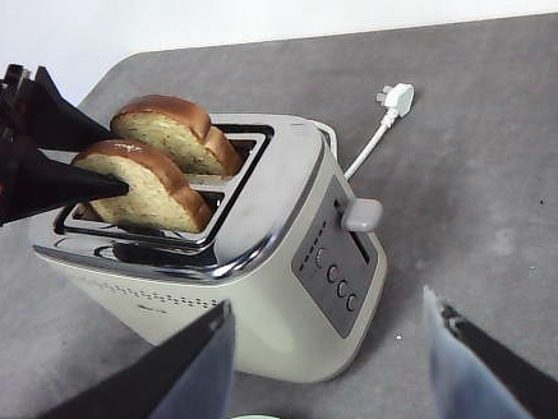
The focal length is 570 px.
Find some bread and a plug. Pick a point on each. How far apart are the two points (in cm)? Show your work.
Bread: at (160, 199), depth: about 41.0 cm
Plug: at (397, 97), depth: about 66.6 cm
Difference across the image: about 23.2 cm
Depth difference = 66.6 - 41.0 = 25.6 cm
Distance = sqrt(difference across the image^2 + depth difference^2) = sqrt(23.2^2 + 25.6^2) = 34.5 cm
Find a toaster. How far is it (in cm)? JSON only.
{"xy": [287, 249], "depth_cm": 38.3}
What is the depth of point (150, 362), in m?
0.096
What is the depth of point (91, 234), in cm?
44.5
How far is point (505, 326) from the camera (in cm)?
46.5
